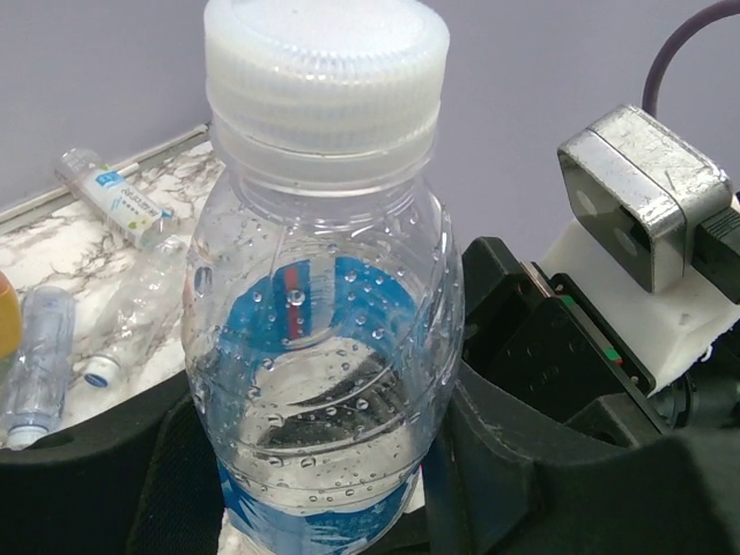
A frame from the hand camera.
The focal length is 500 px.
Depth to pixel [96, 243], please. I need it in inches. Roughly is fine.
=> That's 26 inches.
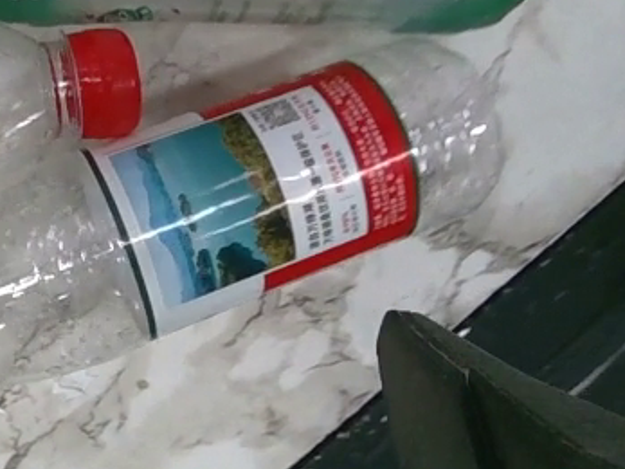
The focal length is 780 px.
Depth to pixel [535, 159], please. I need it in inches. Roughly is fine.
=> That's 13 inches.
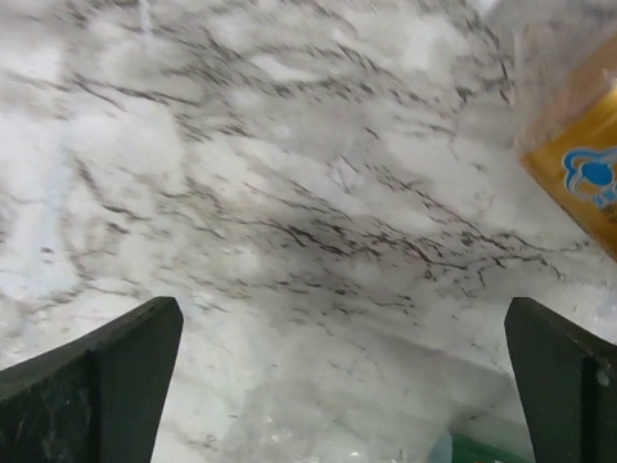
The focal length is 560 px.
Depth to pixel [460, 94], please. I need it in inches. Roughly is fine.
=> That's 6 inches.
